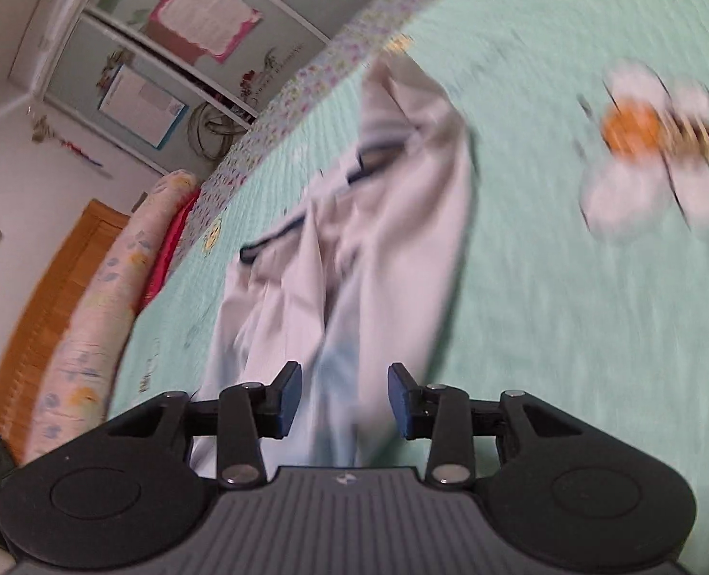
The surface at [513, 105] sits 240 mm from the camera.
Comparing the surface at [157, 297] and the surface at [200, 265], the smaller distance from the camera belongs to the surface at [200, 265].
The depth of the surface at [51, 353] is 1054 mm.
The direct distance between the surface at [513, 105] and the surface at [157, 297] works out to 1091 mm.
